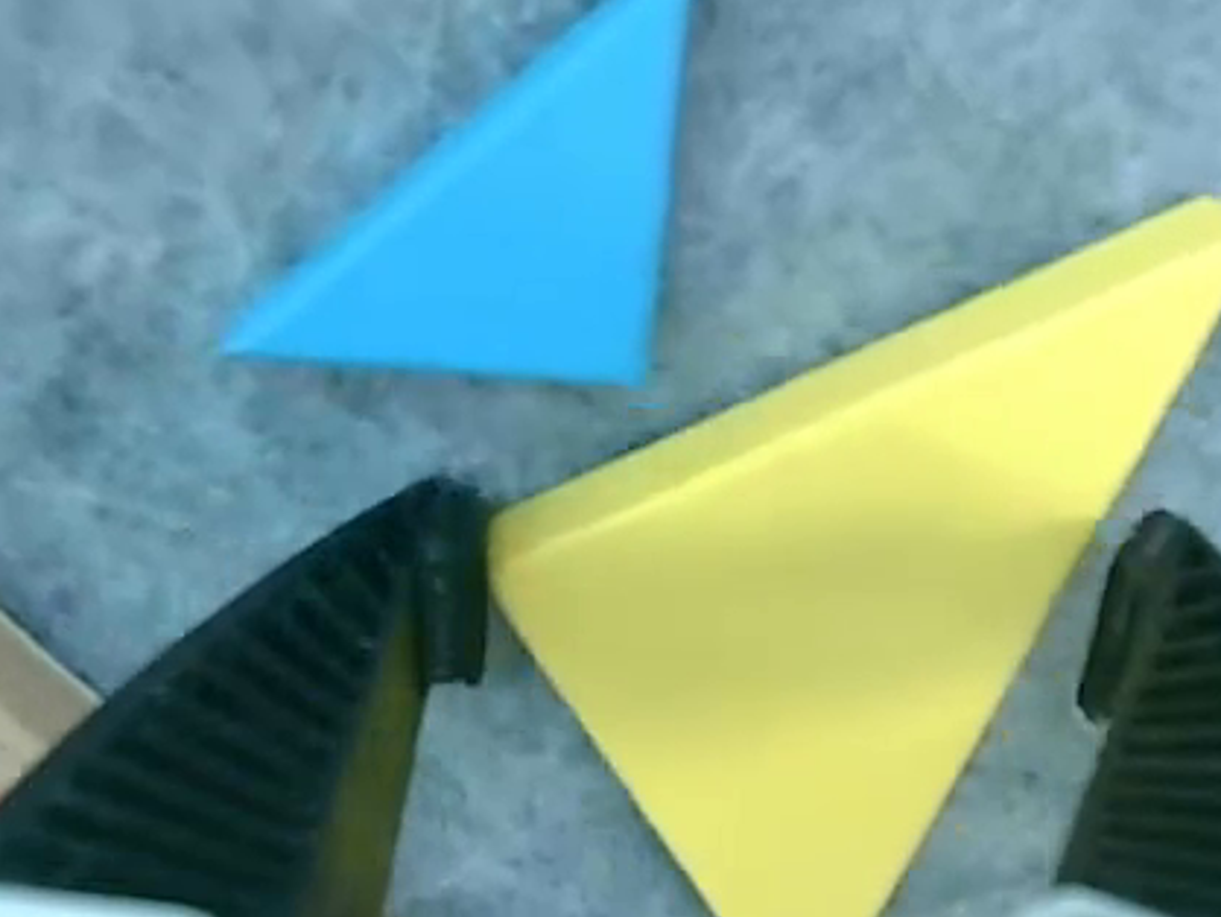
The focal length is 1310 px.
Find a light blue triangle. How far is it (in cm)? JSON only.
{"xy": [506, 220], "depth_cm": 9.9}
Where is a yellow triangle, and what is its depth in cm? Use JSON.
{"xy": [886, 468], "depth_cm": 10.8}
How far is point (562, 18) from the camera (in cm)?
10.1
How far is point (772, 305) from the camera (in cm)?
11.2
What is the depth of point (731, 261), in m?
0.110
